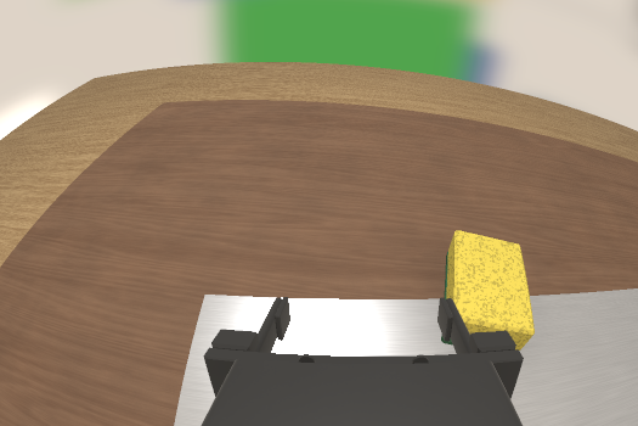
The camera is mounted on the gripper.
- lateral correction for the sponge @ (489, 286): Right by 0.08 metres.
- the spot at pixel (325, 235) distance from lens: 0.29 metres.
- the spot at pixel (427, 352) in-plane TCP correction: Right by 0.04 metres, down by 0.06 metres.
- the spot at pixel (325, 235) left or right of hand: Left.
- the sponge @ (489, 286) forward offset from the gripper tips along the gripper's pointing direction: 0.07 metres.
